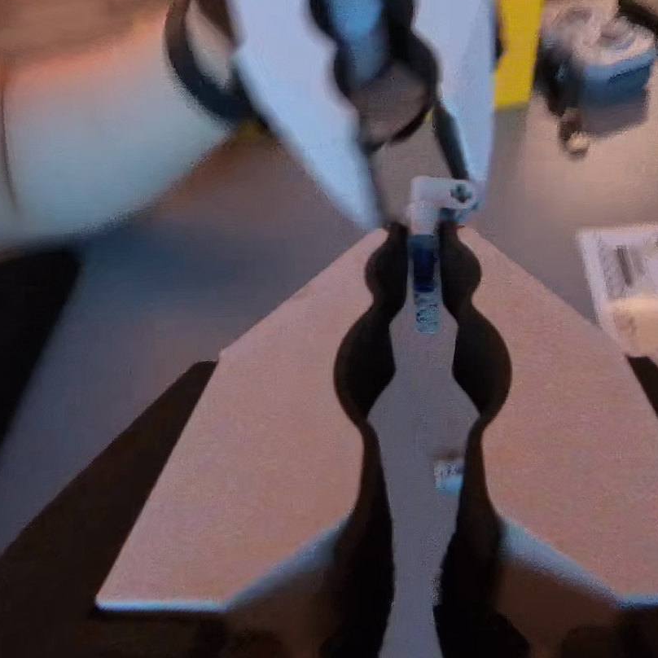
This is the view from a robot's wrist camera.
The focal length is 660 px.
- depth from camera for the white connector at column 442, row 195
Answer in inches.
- Around 5.7 in.
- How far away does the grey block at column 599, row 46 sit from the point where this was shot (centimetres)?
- Around 44.8 cm.
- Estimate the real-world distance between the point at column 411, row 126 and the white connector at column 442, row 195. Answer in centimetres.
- Around 13.0 cm.
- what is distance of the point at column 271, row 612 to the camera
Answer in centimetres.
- Around 6.9 cm.
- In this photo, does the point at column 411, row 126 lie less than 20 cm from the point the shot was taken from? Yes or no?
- No.
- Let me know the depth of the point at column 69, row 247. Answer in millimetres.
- Around 464 mm.
